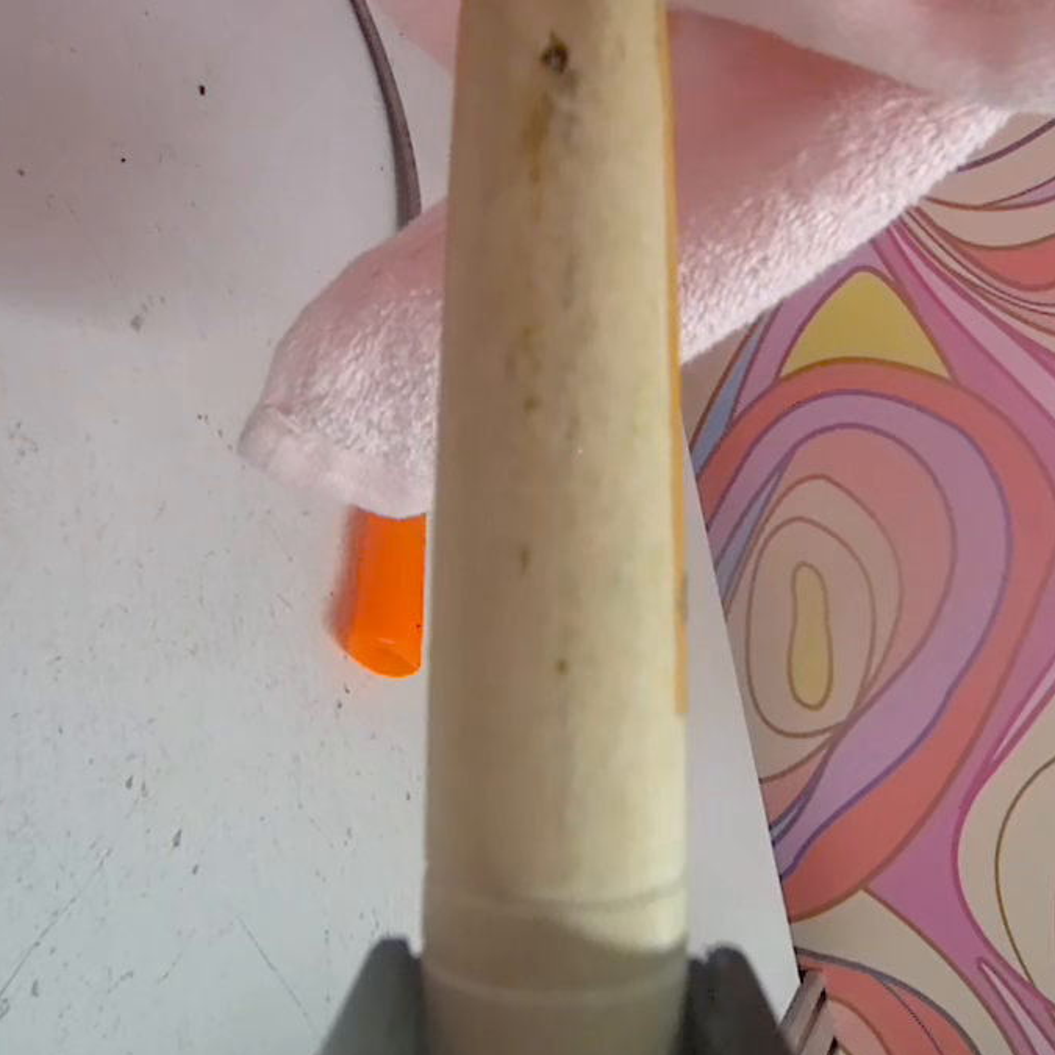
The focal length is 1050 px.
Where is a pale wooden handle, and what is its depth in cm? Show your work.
Pixel: (558, 610)
Edges: (431, 650), (683, 652)
Span in pixels = sqrt((683 - 431)^2 + (652 - 650)^2) = 252 px
Actual span: about 2.0 cm
Depth = focal length * actual span / span in pixels = 1050 * 2.0 / 252 = 8.3 cm
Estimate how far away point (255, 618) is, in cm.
30.8
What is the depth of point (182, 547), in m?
0.289
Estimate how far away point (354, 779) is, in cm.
33.1
